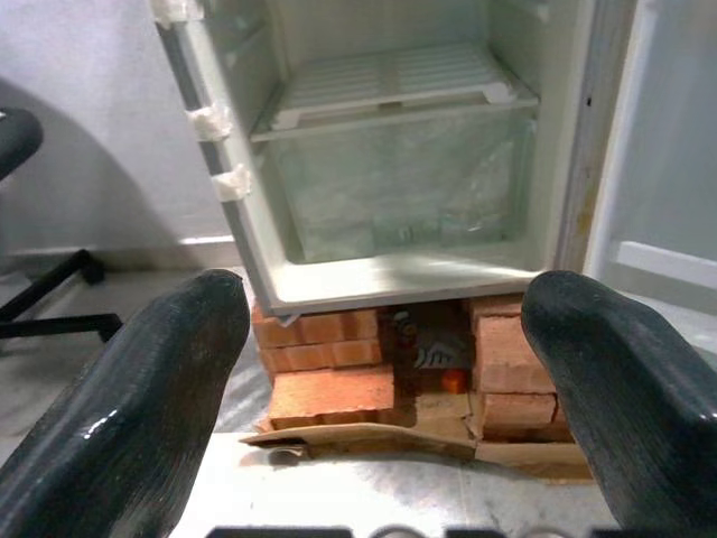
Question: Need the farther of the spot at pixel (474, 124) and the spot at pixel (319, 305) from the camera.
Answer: the spot at pixel (319, 305)

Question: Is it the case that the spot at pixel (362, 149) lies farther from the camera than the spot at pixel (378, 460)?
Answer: nope

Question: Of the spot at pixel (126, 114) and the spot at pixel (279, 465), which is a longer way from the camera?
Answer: the spot at pixel (126, 114)

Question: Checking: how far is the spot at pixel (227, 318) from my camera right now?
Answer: 9 centimetres

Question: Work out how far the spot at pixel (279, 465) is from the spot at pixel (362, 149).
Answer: 52 centimetres

